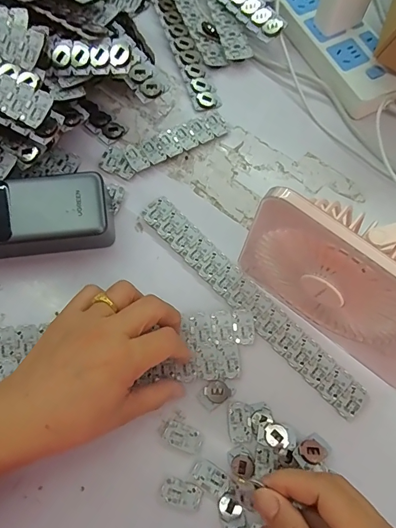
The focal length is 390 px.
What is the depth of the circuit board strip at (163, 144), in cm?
38.2
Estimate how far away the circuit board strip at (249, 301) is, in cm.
33.7
